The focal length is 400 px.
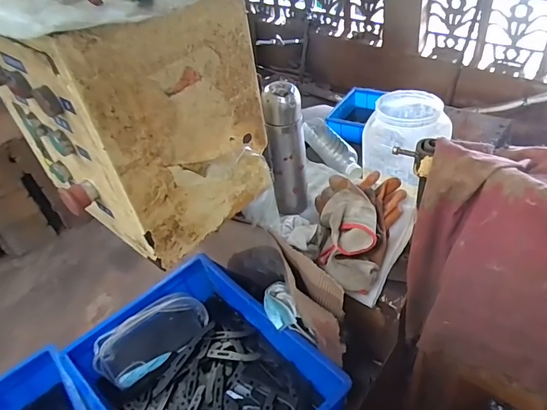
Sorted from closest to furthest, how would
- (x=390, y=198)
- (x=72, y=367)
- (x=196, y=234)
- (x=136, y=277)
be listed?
(x=196, y=234) → (x=390, y=198) → (x=72, y=367) → (x=136, y=277)

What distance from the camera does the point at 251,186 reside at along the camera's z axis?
0.569m

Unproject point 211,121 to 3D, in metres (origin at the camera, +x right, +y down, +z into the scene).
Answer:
(-0.070, -0.098, 0.465)

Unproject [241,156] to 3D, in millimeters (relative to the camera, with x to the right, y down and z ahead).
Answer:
(-40, -65, 521)

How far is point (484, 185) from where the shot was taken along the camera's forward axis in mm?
459

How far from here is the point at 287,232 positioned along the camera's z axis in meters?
0.633

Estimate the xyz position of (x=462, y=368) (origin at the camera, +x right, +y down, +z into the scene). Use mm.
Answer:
(234, 201, 497)

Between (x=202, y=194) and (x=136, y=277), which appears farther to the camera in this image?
(x=136, y=277)

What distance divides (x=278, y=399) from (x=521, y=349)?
0.428 m

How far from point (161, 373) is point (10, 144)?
1379mm

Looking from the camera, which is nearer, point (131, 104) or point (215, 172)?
point (131, 104)

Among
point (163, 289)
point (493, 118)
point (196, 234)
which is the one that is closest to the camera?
point (196, 234)

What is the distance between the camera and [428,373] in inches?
21.94

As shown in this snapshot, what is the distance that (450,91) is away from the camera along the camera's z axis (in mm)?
2364

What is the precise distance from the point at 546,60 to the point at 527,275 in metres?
2.094

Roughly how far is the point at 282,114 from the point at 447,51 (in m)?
2.150

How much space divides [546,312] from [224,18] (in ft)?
1.524

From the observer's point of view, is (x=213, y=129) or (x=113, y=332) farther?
(x=113, y=332)

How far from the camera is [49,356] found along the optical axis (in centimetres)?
80.1

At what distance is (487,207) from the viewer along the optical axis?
45.4cm

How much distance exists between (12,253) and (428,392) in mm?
2101

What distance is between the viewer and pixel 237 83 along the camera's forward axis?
18.56 inches

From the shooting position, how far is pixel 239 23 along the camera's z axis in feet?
1.433
